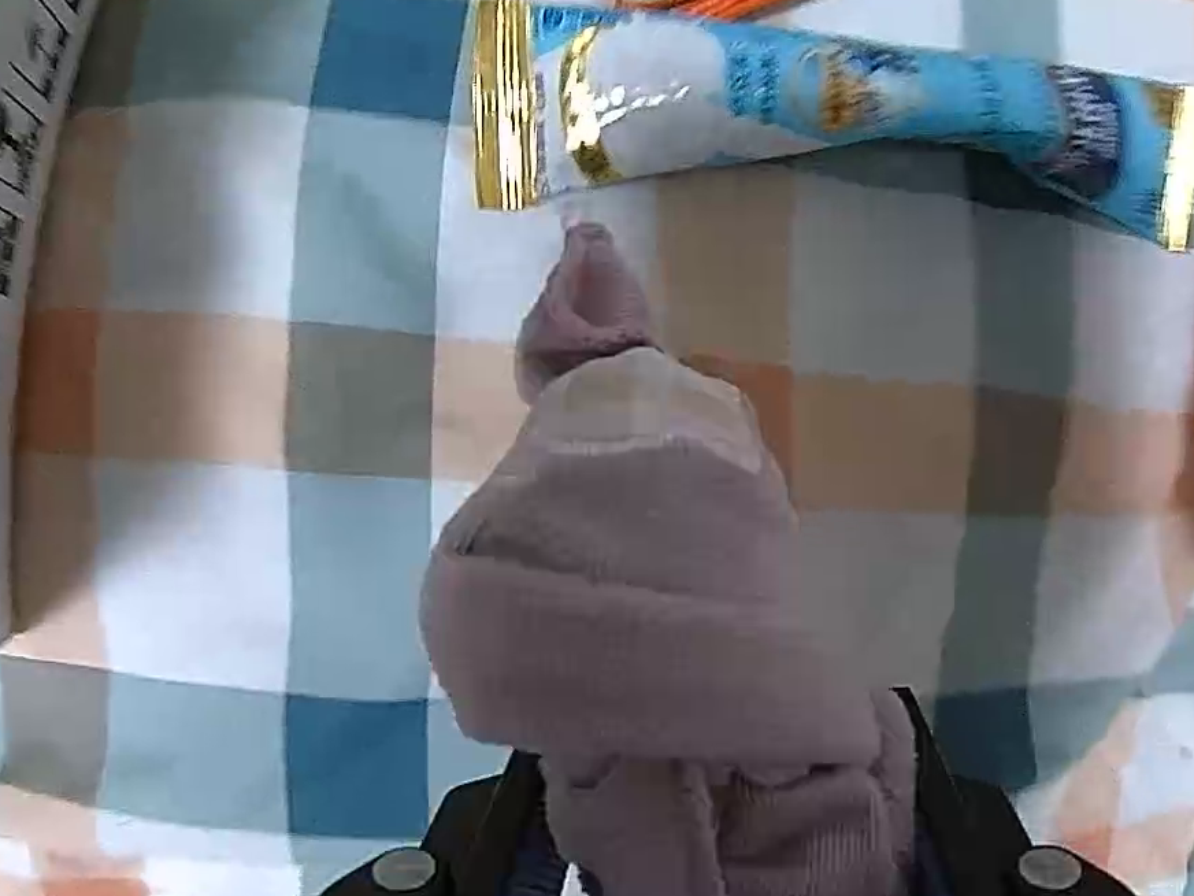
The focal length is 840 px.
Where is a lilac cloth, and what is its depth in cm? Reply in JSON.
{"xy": [618, 618], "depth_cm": 9.0}
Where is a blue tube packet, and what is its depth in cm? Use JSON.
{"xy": [579, 97], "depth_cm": 14.1}
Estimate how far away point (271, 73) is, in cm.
12.9
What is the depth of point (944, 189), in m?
0.17
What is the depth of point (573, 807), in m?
0.09
